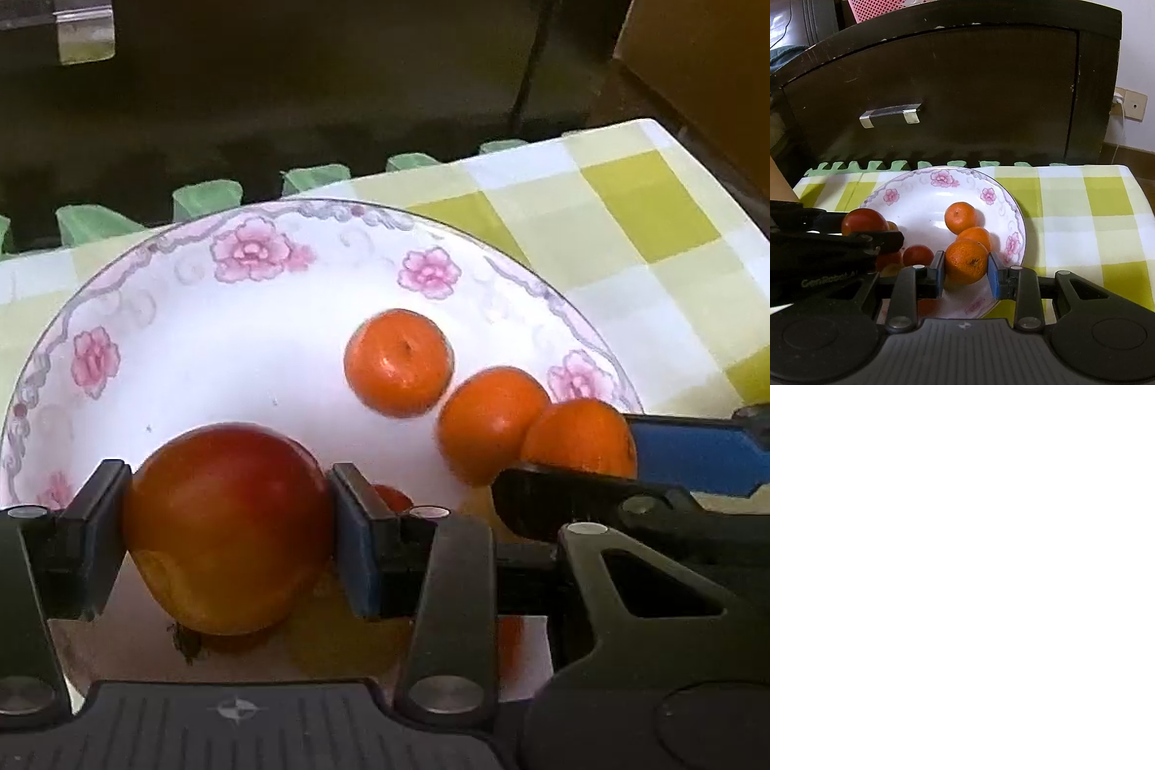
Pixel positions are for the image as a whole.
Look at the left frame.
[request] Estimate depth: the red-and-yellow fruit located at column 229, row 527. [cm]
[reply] About 12.5 centimetres from the camera.
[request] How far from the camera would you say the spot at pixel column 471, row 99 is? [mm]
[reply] I'd say 305 millimetres.
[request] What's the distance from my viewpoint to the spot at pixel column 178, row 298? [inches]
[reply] It's 8.7 inches away.
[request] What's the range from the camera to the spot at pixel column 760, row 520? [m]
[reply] Maybe 0.118 metres.
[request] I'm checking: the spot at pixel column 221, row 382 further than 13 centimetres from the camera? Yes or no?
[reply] Yes.
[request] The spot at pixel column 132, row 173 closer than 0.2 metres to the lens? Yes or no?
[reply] No.
